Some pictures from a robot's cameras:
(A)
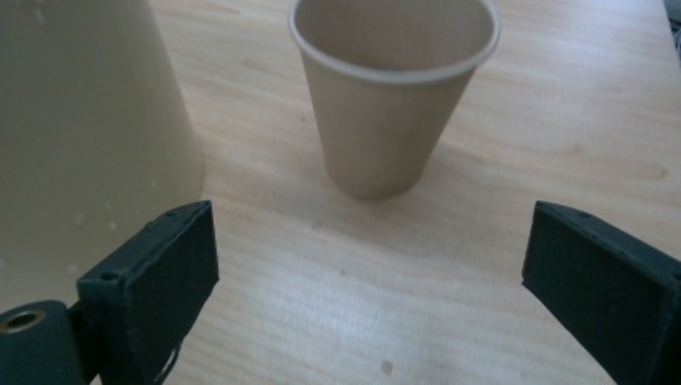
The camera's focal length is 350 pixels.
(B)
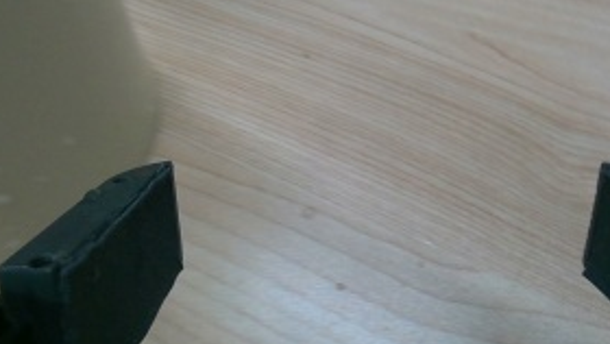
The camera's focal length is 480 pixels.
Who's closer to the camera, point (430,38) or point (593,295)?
point (593,295)
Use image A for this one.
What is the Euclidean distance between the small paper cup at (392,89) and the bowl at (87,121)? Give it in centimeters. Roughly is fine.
about 9 cm
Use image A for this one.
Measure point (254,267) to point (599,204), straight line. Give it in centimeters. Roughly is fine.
about 17 cm
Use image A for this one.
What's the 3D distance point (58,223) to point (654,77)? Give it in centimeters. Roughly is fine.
about 33 cm
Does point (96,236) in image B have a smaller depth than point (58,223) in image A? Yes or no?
yes
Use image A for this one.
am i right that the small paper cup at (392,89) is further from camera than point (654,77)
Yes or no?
no
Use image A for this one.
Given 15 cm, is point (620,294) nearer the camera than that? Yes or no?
yes
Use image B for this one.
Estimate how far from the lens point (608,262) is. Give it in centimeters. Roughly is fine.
about 8 cm
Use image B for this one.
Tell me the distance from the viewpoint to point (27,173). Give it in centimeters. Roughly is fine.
about 13 cm
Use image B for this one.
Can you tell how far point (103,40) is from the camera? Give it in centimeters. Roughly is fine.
about 14 cm
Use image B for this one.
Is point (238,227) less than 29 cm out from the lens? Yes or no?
yes
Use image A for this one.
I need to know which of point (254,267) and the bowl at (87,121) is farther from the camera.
point (254,267)
